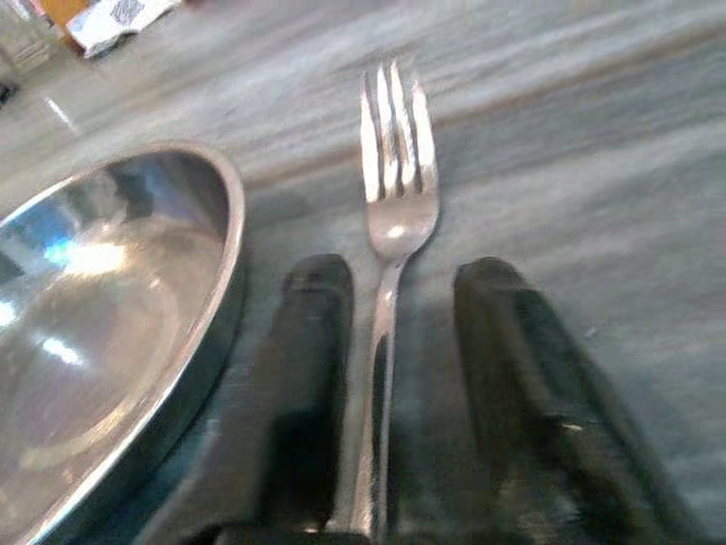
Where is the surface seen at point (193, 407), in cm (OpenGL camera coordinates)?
(-4.1, -3.5, -11.3)

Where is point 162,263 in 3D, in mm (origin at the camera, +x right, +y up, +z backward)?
(-71, 1, -165)

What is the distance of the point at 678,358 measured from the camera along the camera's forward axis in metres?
0.088

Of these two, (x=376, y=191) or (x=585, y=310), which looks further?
(x=376, y=191)

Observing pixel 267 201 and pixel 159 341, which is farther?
pixel 267 201

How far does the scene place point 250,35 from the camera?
32.6 cm

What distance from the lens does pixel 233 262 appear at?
0.359 ft

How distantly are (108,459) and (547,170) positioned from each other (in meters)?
0.128

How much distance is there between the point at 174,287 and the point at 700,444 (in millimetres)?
143

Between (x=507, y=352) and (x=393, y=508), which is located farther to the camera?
(x=393, y=508)

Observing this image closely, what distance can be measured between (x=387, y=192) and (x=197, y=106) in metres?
0.182

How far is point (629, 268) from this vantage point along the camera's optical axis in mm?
104

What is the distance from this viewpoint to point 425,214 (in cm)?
13.4

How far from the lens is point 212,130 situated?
0.242 meters

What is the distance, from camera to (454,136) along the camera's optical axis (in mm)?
159

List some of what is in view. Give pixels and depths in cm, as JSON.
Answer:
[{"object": "fork", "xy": [391, 216], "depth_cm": 13.8}]

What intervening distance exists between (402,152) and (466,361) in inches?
3.12

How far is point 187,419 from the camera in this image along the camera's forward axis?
0.369 ft
